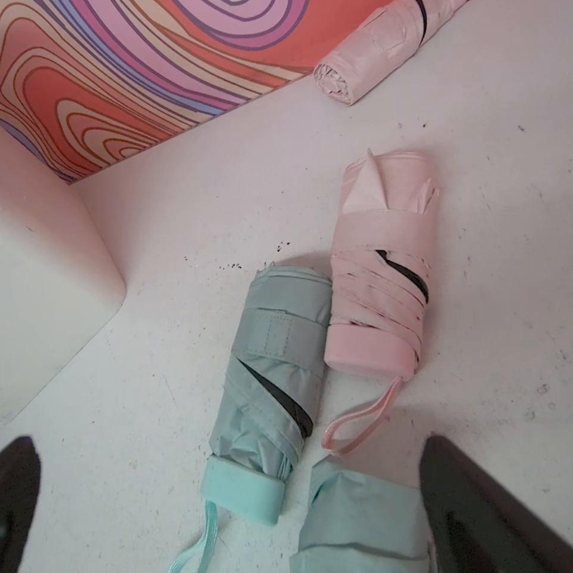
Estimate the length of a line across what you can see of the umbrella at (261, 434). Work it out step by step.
Real size: about 6.1 cm
Edge pixels: (216, 422), (302, 446)
Size in the image = sqrt((302 - 216)^2 + (446 - 422)^2) = 89 px
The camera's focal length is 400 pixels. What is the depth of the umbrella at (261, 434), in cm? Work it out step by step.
Distance from the camera = focal length * real size / size in the image = 400 * 6.1 / 89 = 27.4 cm
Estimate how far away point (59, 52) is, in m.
0.54
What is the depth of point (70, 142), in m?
0.65
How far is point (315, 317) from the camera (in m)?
0.28
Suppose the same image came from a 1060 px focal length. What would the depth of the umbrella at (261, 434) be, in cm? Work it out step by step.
Distance from the camera = focal length * real size / size in the image = 1060 * 6.1 / 89 = 72.7 cm
